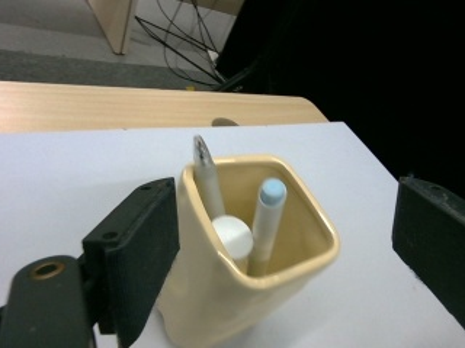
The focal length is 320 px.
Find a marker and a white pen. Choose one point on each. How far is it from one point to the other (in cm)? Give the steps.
Marker: pixel (273, 190), depth ≈ 14.2 cm
White pen: pixel (204, 170), depth ≈ 17.3 cm
Offset in the image plane ≈ 3.8 cm
Depth offset = 17.3 - 14.2 = 3.1 cm
Total distance = sqrt(offset in the image plane^2 + depth offset^2) = sqrt(3.8^2 + 3.1^2) = 4.9 cm
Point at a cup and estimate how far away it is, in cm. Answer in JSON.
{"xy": [215, 300], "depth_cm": 15.7}
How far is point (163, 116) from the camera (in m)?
0.405
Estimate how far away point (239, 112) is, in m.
0.490
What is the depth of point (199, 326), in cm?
17.9
